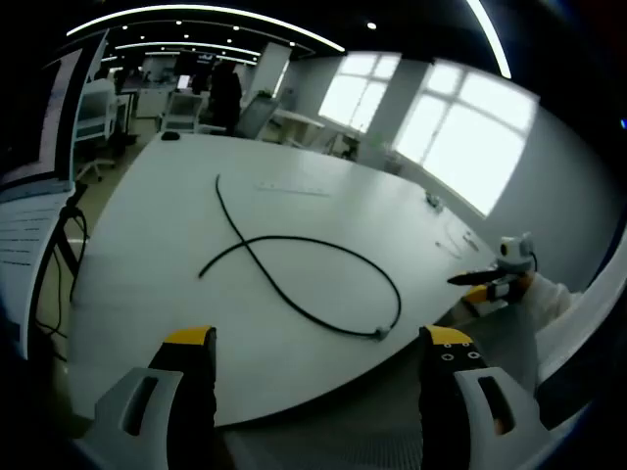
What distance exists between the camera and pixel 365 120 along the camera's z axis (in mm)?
3116

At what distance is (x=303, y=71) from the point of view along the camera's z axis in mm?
4428

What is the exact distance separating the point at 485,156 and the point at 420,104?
1.215 m

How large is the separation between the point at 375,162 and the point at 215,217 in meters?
1.589

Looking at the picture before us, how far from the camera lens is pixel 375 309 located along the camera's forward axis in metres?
0.401

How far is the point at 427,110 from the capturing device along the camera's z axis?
2189mm

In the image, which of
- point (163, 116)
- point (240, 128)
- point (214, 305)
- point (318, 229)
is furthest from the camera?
point (163, 116)

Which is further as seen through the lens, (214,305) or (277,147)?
(277,147)

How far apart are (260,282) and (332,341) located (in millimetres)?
161

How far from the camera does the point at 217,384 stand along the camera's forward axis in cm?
18.9

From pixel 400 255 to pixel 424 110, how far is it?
2.730 meters

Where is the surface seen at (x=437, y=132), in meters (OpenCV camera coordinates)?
(1.589, -1.366, 2.143)

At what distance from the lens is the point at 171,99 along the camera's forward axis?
154.3 cm

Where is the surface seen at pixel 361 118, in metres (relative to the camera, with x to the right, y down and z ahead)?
(0.789, -2.087, 3.208)

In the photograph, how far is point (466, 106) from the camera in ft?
5.564

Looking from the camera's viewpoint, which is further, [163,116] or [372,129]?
[372,129]

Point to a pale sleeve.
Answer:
(549, 295)

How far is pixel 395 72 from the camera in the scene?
2401mm
